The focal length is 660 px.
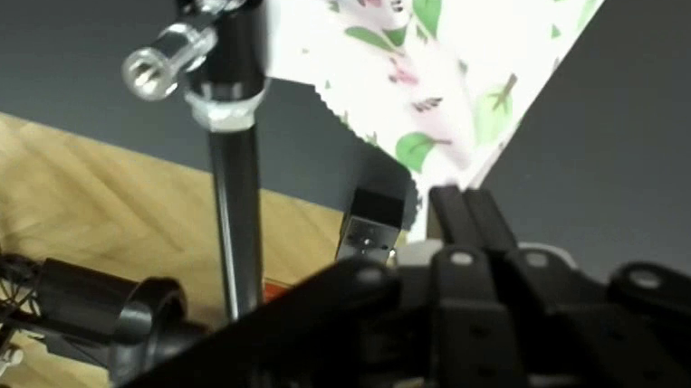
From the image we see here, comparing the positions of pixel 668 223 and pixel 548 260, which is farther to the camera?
pixel 668 223

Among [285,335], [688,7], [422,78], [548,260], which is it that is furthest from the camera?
[688,7]

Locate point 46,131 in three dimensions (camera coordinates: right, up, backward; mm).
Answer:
(-784, 165, -1732)

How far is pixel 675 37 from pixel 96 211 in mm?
1767

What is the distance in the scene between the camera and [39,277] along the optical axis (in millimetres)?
2108

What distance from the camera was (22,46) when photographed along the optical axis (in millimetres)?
534

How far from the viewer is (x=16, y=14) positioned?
51.1cm

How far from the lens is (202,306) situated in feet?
7.13

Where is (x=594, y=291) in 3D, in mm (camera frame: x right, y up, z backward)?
(44, -17, -120)

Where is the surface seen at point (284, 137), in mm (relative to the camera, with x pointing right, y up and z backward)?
(-51, 48, -554)

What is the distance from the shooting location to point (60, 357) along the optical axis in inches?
104.80

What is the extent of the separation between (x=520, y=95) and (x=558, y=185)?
389 millimetres

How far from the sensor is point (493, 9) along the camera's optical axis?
173 millimetres

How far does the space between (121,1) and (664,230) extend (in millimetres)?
471

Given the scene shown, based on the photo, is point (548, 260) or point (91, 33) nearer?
point (548, 260)

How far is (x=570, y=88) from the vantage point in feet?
1.56

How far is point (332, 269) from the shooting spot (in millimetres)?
123

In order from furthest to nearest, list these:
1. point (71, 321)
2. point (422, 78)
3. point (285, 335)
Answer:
point (71, 321) → point (422, 78) → point (285, 335)

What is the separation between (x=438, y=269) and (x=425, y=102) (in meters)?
0.06

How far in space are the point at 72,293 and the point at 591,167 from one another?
1907 millimetres

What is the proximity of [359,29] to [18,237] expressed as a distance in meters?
2.18

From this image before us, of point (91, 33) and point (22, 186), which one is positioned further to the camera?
point (22, 186)

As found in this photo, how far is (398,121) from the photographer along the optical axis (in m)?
0.18
